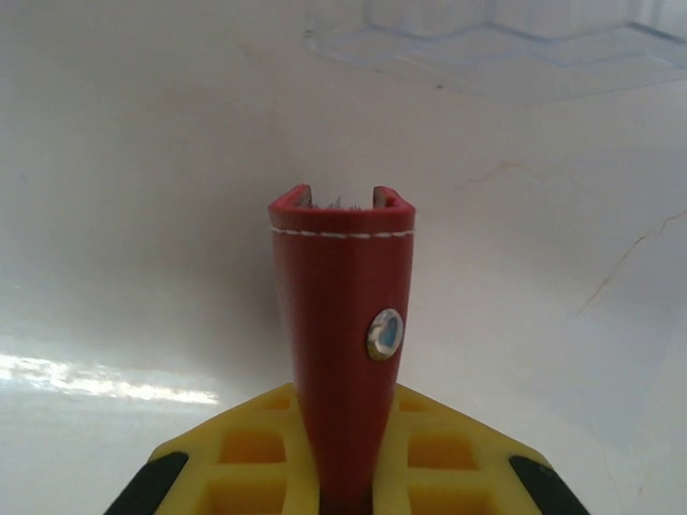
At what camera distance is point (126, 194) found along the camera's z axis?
0.414 ft

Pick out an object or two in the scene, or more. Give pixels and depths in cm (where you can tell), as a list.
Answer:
- white counter (130, 215): 12.8 cm
- clear tray (505, 44)
- red card holder (341, 323): 5.5 cm

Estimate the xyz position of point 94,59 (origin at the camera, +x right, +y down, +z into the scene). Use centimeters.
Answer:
(-6.9, -5.5, 11.7)

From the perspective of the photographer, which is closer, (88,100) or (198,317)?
(88,100)

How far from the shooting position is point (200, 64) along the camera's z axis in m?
0.13

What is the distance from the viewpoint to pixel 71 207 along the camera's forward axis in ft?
0.40

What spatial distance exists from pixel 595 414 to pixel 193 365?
24.5 cm

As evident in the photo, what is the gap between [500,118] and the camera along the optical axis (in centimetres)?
18.4

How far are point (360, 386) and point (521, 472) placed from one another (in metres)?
0.03

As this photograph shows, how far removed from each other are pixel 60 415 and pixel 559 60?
0.797 ft

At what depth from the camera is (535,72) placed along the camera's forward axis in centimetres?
18.8

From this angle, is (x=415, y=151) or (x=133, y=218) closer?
(x=133, y=218)

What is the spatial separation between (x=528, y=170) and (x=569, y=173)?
0.095 ft

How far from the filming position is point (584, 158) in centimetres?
21.2

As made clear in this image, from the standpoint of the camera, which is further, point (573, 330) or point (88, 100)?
point (573, 330)

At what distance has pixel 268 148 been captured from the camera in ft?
0.47

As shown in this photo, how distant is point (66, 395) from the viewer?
128mm

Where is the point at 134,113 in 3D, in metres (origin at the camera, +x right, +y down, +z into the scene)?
(-0.061, -0.043, 0.123)
